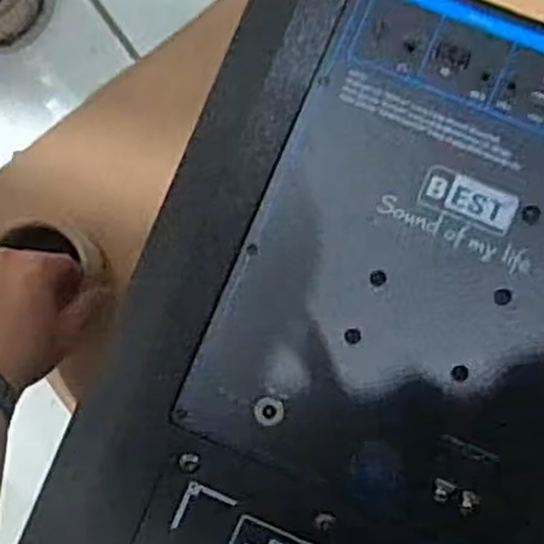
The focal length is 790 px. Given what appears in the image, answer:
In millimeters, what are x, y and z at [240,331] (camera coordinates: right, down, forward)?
(-13, 25, 330)

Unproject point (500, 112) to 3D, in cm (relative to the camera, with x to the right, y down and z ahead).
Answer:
(9.0, -6.3, 33.2)

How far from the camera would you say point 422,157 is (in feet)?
1.088

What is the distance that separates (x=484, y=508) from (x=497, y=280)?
0.093 m

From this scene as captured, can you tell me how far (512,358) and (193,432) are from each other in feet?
0.437

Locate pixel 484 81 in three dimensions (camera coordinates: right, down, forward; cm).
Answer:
(8.4, -7.6, 33.2)

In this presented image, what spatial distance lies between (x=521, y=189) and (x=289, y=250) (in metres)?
0.095

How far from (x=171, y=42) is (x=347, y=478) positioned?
42.4 cm

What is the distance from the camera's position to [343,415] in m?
0.328

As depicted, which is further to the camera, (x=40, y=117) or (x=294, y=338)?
(x=40, y=117)

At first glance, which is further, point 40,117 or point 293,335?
point 40,117

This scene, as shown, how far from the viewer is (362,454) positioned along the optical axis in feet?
1.077

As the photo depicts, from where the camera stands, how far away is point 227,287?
1.087 feet

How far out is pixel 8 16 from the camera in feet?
1.994

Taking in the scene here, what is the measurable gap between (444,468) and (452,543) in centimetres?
3.1

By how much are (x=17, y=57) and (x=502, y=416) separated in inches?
19.65

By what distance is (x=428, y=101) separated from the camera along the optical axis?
1.091 ft

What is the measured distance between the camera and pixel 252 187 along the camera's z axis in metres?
0.334

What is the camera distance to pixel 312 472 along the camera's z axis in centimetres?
32.8

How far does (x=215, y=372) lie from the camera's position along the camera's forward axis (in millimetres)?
330
